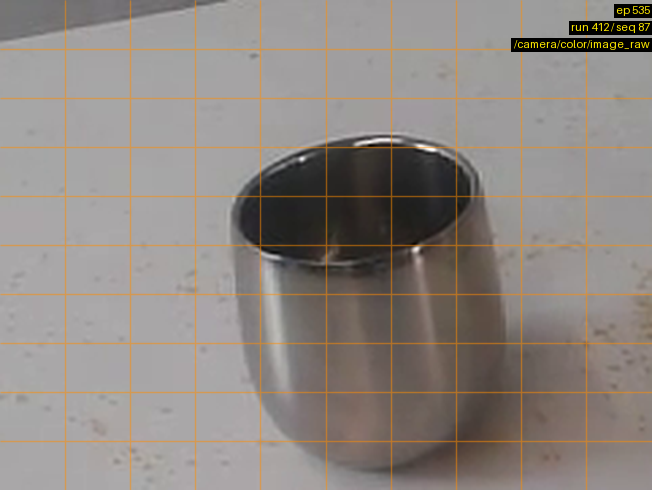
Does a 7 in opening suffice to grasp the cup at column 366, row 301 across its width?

yes

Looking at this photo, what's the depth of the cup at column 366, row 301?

13.0 in

